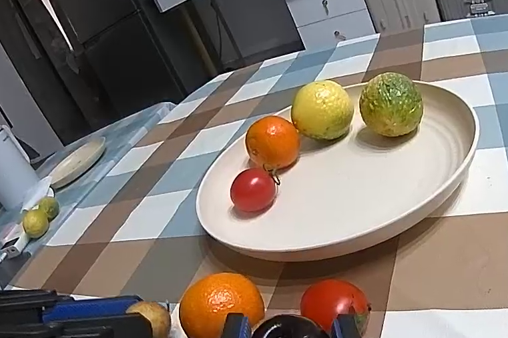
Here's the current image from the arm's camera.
Prompt: If the lemon at x=323, y=109 is your reference, is the red tomato at x=330, y=298 up or down in this image?
Response: down

Prompt: If the lemon at x=323, y=109 is the reference, is the red tomato at x=330, y=298 farther from the camera or closer?
Response: closer

Prompt: Is the lemon at x=323, y=109 thinner than 100 millimetres across?
Response: Yes.

